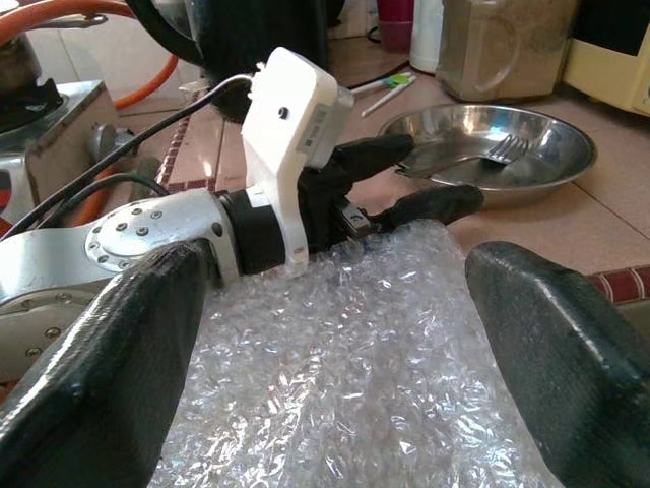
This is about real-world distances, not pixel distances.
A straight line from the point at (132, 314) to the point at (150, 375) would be 0.4 inches long.
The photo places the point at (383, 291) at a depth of 7.4 inches.
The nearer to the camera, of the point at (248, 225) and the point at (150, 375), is the point at (150, 375).
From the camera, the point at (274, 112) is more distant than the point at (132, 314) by 5.0 inches.
